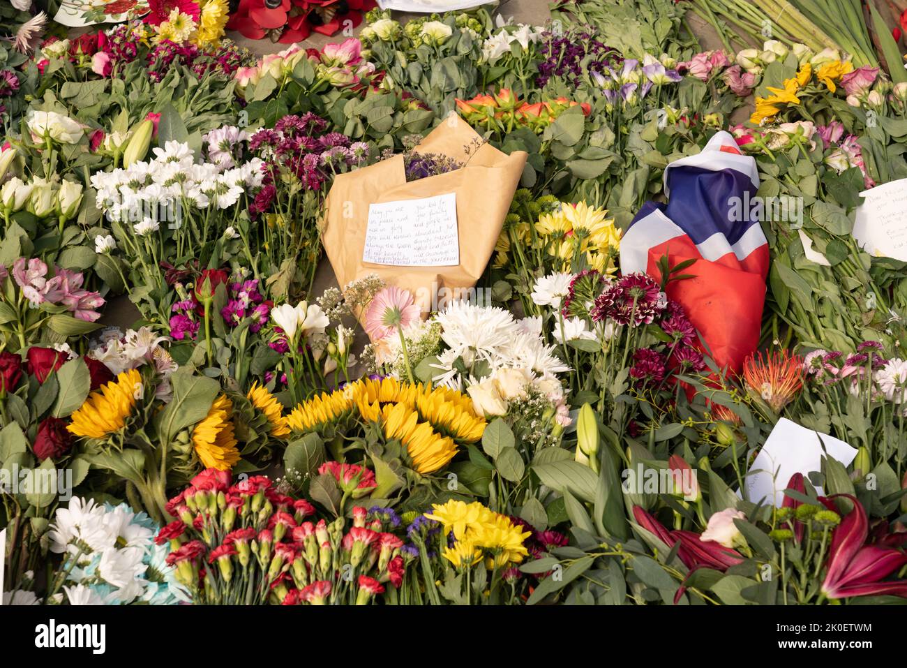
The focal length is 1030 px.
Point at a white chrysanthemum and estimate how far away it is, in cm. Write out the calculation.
Pixel: (475, 330)
Edges: (437, 321), (513, 334)
Size in pixels = √((513 − 437)² + (334 − 321)²) = 77 px
True size ≈ 10.1 cm
Depth = focal length × true size / size in pixels = 1030 × 10.1 / 77 = 135.1 cm
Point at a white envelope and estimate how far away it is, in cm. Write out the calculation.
Pixel: (791, 459)
Edges: (738, 493), (834, 437)
Size in pixels = √((834 − 738)² + (493 − 437)²) = 111 px
True size ≈ 13.7 cm
Depth = focal length × true size / size in pixels = 1030 × 13.7 / 111 = 127.1 cm
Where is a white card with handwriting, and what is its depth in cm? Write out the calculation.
Pixel: (414, 232)
Edges: (365, 238), (456, 228)
Size in pixels = √((456 − 365)² + (238 − 228)²) = 92 px
True size ≈ 14.3 cm
Depth = focal length × true size / size in pixels = 1030 × 14.3 / 92 = 160.1 cm
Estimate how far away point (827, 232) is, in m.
1.617
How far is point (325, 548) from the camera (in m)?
1.093
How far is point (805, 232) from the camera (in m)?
1.642
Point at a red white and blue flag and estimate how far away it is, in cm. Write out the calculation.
Pixel: (713, 246)
Edges: (693, 155), (731, 369)
Size in pixels = √((731 − 693)² + (369 − 155)²) = 217 px
True size ≈ 33.9 cm
Depth = focal length × true size / size in pixels = 1030 × 33.9 / 217 = 160.9 cm
